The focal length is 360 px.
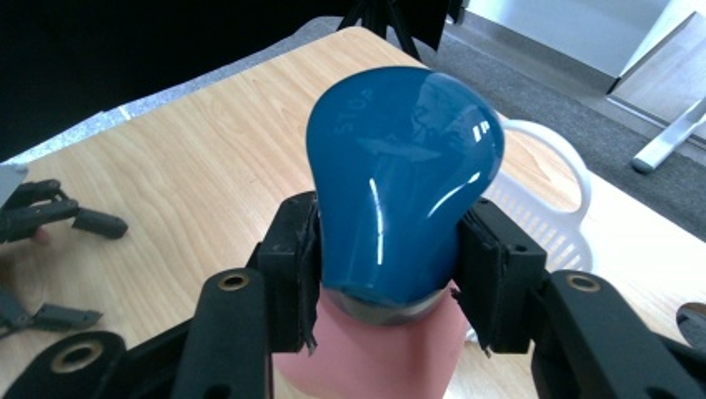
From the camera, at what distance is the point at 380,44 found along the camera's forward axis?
0.54 meters

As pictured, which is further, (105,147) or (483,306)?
(105,147)

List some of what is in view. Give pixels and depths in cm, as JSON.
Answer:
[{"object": "white basket", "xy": [550, 206], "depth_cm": 24.5}, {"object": "glossy blue bulb-shaped cap", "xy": [405, 167], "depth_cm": 7.3}]

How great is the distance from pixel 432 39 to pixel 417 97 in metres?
1.48

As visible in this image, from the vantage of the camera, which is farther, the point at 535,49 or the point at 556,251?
the point at 535,49

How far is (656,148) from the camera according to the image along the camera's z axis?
1194 millimetres

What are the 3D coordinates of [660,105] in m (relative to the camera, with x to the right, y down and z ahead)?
(1.180, -0.359, 1.377)

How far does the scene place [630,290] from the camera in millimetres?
310

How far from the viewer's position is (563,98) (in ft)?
4.63

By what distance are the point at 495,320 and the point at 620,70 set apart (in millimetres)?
1680

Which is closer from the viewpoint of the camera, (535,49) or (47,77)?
(47,77)

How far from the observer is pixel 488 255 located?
7.7 centimetres

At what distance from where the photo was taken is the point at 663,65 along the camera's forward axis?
1.53 m

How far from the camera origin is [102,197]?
37.1cm

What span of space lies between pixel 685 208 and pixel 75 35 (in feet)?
5.92

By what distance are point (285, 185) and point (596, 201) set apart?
319mm

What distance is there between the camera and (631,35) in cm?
126.3

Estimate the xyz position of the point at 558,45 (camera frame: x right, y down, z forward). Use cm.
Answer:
(83.8, -62.4, 145.9)
